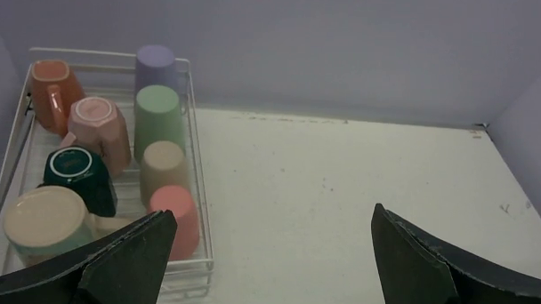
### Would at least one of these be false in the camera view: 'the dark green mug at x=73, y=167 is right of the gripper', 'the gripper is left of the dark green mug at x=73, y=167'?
Yes.

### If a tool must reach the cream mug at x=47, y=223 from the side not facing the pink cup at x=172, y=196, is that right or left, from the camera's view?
Left.

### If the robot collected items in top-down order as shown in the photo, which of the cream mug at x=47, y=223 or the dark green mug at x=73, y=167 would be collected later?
The cream mug.

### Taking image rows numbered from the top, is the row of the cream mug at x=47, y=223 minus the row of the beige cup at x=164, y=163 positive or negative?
Positive.

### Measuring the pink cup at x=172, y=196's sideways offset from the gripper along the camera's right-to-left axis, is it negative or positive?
Positive.

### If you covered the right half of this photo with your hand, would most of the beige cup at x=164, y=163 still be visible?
Yes.

